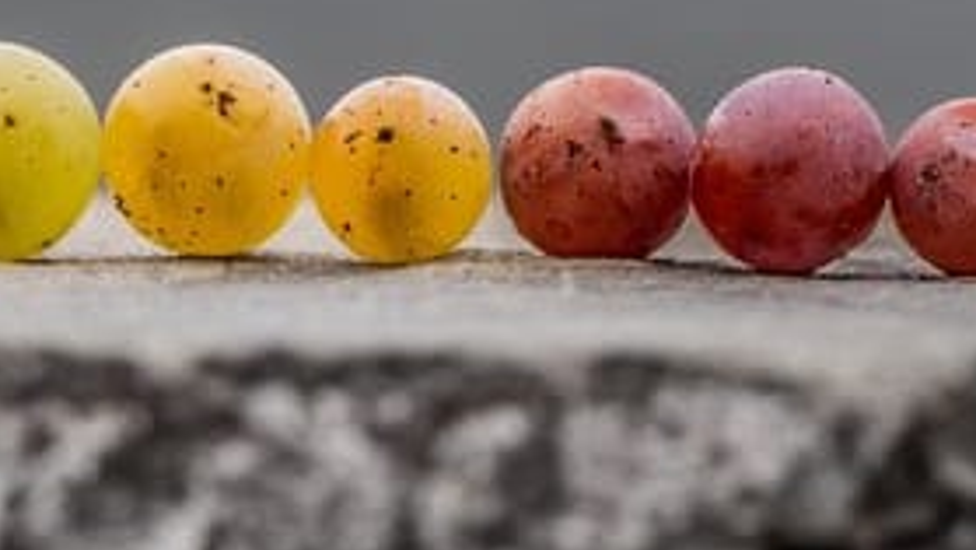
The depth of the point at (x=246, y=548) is 187 mm.
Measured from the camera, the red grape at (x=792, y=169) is 255 mm away.
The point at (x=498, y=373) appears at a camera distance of 188 mm.
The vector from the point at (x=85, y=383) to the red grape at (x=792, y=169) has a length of 78 mm.
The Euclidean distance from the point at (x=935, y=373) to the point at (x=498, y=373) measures 23 mm.
